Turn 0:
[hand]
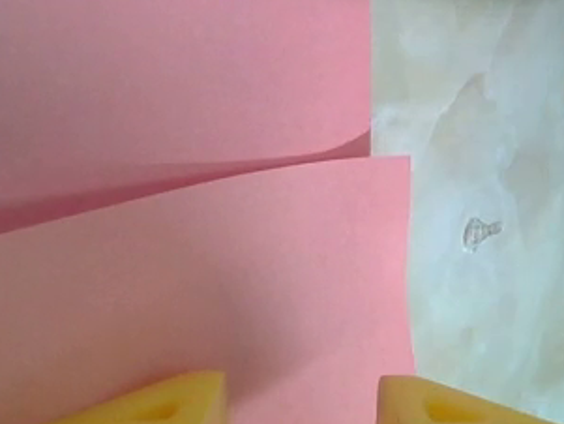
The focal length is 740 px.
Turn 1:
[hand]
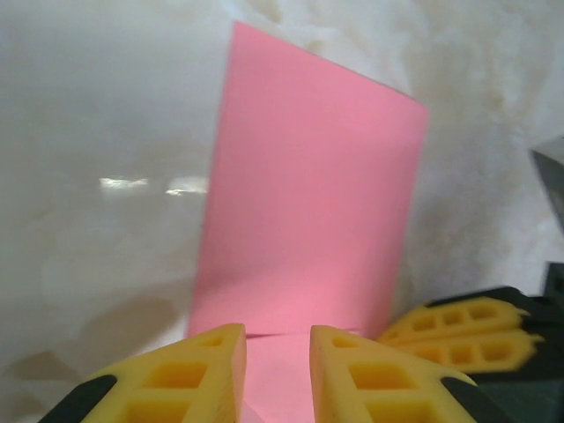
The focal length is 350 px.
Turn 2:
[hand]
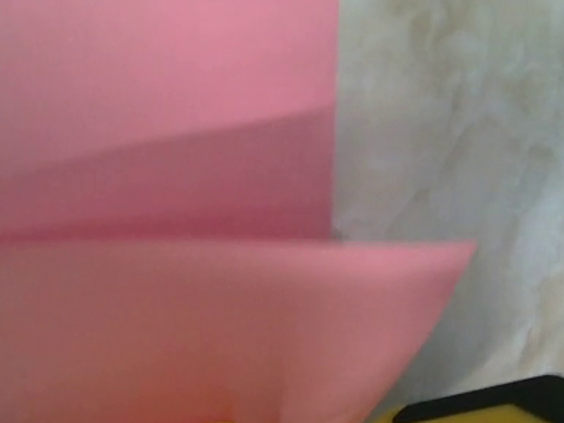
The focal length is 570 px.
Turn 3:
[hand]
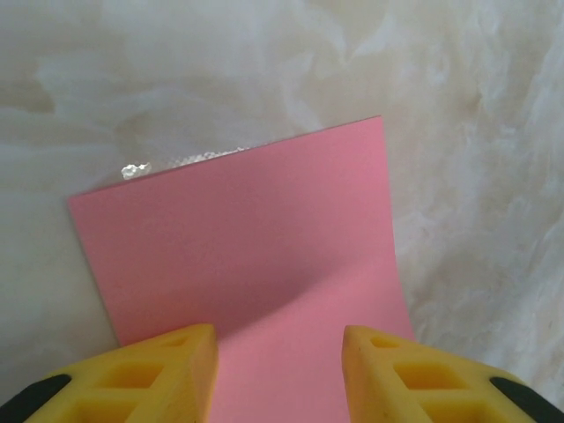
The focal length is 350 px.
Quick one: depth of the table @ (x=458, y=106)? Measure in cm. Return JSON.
{"estimate_cm": 13.8}

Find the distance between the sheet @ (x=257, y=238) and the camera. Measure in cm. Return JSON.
{"estimate_cm": 9.7}

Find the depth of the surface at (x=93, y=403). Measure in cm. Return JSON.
{"estimate_cm": 5.8}

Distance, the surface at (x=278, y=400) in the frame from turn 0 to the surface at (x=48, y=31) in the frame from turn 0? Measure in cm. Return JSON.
{"estimate_cm": 6.4}

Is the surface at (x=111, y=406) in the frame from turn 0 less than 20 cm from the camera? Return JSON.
{"estimate": true}

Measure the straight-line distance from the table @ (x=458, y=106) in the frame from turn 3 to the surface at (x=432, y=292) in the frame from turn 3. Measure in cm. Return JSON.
{"estimate_cm": 7.8}

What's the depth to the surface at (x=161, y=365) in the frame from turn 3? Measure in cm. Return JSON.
{"estimate_cm": 6.9}

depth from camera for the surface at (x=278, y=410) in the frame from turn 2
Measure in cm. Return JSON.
{"estimate_cm": 11.3}

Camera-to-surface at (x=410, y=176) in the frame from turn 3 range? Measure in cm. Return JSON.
{"estimate_cm": 12.9}

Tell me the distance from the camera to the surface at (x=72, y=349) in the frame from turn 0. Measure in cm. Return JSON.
{"estimate_cm": 8.5}

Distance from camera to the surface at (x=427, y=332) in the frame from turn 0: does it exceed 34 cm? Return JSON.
{"estimate": false}

